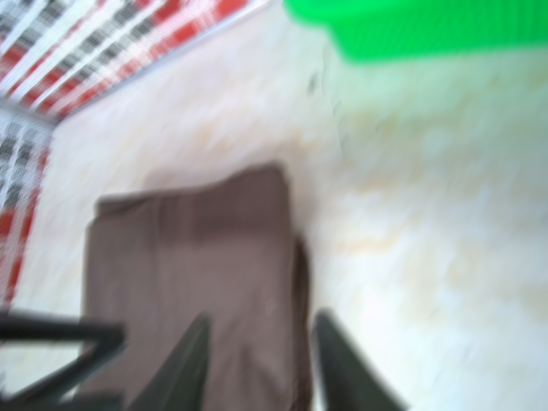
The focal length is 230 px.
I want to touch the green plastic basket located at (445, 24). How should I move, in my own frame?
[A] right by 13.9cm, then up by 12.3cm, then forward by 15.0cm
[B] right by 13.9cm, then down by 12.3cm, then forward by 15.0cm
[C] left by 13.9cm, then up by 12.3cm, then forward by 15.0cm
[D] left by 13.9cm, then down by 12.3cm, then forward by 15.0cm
[A] right by 13.9cm, then up by 12.3cm, then forward by 15.0cm

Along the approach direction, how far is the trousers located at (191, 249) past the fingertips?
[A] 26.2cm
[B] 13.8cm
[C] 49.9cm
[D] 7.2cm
[B] 13.8cm

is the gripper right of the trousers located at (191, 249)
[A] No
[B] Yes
[B] Yes

